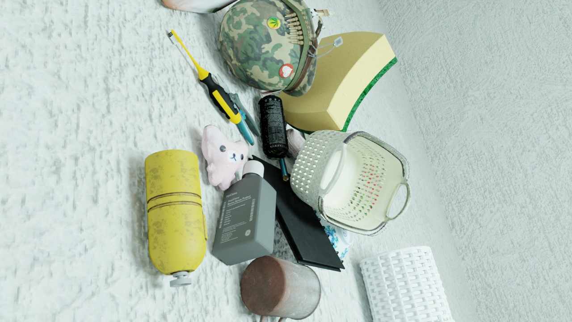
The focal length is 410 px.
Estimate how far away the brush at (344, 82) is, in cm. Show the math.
Edges: (374, 32), (299, 130)
Physical size across the line of sight ≈ 27.8 cm
Size in pixels = √((374 - 299)² + (130 - 32)²) = 123 px
Depth = focal length · physical size / size in pixels = 410 · 27.8 / 123 = 92.7 cm
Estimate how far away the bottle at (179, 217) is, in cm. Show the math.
Edges: (173, 149), (179, 286)
Physical size across the line of sight ≈ 17.5 cm
Size in pixels = √((179 - 173)² + (286 - 149)²) = 137 px
Depth = focal length · physical size / size in pixels = 410 · 17.5 / 137 = 52.4 cm
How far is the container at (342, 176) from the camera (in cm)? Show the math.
Edges: (290, 183), (408, 183)
Physical size across the line of sight ≈ 23.7 cm
Size in pixels = 408 - 290 = 118 px
Depth = focal length · physical size / size in pixels = 410 · 23.7 / 118 = 82.3 cm
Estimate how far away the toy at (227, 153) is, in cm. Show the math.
Edges: (219, 129), (220, 188)
Physical size across the line of sight ≈ 9.7 cm
Size in pixels = √((220 - 219)² + (188 - 129)²) = 59 px
Depth = focal length · physical size / size in pixels = 410 · 9.7 / 59 = 67.4 cm
